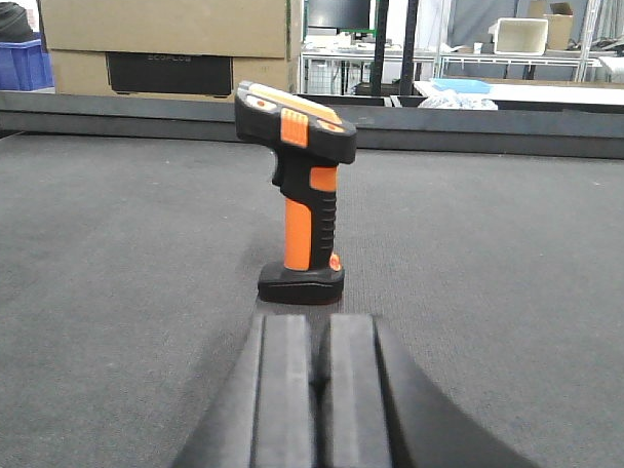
Q: For my depth test, please say which of the spot at <158, 264> and the spot at <36, 404> is the farther object.
A: the spot at <158, 264>
Q: For my depth test, please say which of the spot at <118, 401> and the spot at <289, 189> is the farther object.
A: the spot at <289, 189>
Q: For my depth test, please say which of the spot at <339, 340> and the spot at <571, 342> is the farther object.
A: the spot at <571, 342>
